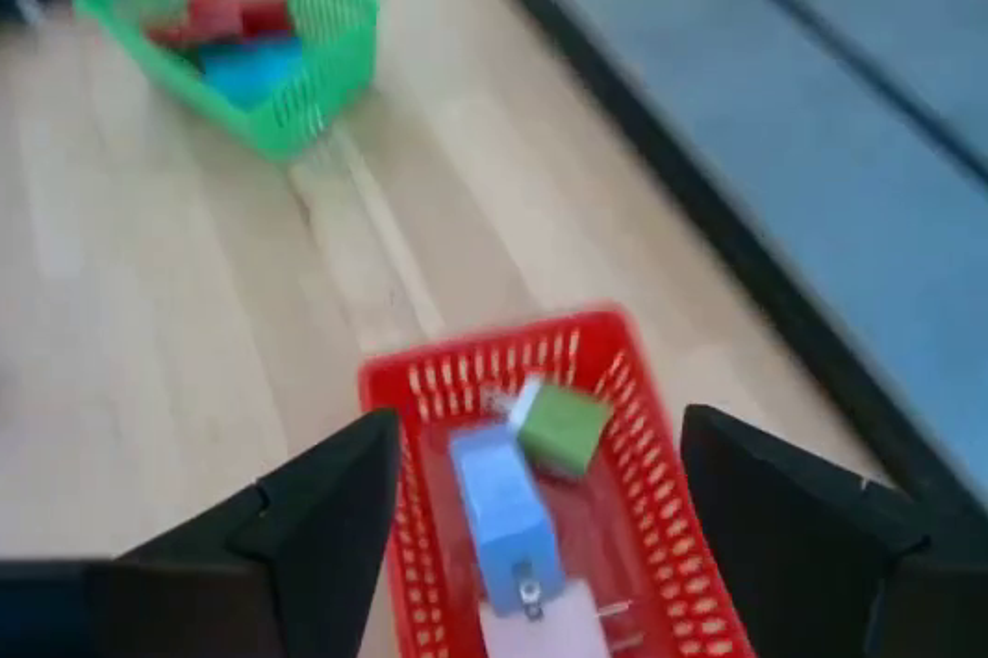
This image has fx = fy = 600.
For the TCP to reach the light blue block at (x=514, y=534), what translation is needed in the TCP frame? -> 0.4cm to the left / 8.1cm down / 7.1cm forward
For the TCP to reach the green basket at (x=278, y=126), what translation is needed in the TCP frame? -> 13.3cm to the left / 4.5cm up / 26.3cm forward
For the TCP to reach the red basket at (x=629, y=529), what translation is needed in the TCP frame? -> 4.9cm to the right / 11.8cm down / 12.1cm forward
